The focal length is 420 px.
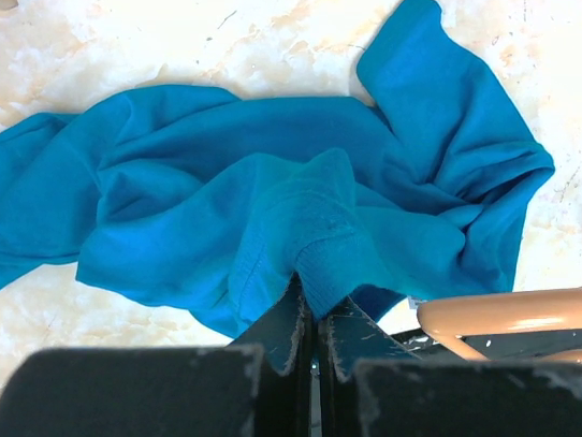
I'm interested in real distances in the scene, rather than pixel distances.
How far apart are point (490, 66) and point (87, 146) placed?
303 mm

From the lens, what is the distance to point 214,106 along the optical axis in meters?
0.31

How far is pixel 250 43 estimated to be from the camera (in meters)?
0.31

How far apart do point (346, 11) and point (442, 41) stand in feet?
0.24

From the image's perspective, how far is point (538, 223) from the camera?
34.1 centimetres

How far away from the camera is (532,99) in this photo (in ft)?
1.04

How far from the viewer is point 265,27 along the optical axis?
30.6 centimetres

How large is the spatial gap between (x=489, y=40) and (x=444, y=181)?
0.12 m

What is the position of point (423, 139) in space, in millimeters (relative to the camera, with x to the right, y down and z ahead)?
(94, -57, 294)

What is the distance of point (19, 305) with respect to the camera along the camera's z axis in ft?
1.17

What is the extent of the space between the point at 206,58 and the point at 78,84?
9.6 centimetres

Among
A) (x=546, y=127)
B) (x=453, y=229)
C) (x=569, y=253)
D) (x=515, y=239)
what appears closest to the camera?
(x=453, y=229)

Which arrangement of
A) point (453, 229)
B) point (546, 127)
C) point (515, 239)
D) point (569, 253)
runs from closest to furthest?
point (453, 229), point (515, 239), point (546, 127), point (569, 253)

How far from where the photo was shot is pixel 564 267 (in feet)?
1.15

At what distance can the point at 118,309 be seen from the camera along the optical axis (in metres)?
0.36

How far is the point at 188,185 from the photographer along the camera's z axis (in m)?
0.29

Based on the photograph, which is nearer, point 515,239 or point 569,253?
point 515,239

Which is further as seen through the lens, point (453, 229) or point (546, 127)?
point (546, 127)

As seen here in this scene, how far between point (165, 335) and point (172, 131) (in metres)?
0.17

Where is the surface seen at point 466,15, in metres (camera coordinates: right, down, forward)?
(0.130, -0.151, 0.303)

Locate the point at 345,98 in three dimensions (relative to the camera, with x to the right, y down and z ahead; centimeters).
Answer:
(3.9, -8.6, 30.0)

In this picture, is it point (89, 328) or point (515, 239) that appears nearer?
point (515, 239)

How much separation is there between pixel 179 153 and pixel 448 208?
0.642ft
